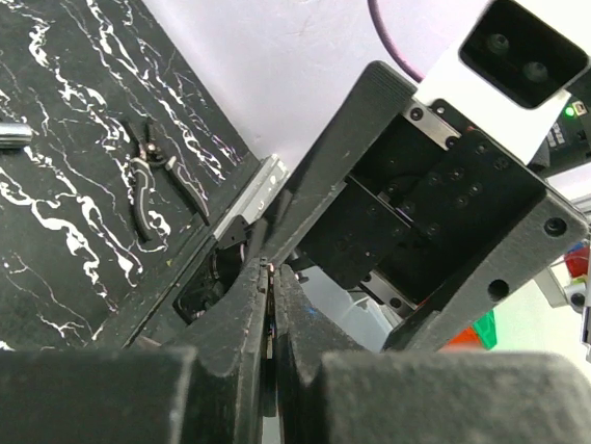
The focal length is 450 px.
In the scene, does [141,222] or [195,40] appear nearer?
[141,222]

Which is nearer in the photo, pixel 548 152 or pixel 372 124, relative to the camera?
pixel 372 124

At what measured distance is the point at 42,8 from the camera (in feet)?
1.69

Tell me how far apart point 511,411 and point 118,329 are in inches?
18.88

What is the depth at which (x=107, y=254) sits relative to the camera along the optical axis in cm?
47.4

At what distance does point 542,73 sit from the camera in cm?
17.5

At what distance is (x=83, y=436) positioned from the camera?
0.03 m

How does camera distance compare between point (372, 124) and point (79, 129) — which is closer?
point (372, 124)

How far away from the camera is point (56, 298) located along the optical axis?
1.353 feet

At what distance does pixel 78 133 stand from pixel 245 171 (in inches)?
11.69

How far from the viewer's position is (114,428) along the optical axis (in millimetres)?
30

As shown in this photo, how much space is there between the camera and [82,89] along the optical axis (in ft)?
1.71

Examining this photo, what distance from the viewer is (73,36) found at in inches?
21.21

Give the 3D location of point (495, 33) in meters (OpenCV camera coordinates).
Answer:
(0.077, -0.072, 0.173)

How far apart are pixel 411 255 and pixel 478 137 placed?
0.214ft

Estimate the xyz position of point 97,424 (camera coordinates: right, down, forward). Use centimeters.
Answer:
(-1.3, 1.4, 3.0)

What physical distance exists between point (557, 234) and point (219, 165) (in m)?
0.56

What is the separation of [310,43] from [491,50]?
1.782 feet

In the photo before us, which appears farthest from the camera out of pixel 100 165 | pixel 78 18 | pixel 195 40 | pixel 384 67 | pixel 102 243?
pixel 195 40

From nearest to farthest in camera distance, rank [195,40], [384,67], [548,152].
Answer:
[384,67] → [548,152] → [195,40]

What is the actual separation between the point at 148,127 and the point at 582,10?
51.9 cm

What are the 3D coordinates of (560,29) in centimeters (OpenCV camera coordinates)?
(9.2, -6.7, 15.7)

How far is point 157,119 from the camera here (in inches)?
24.10
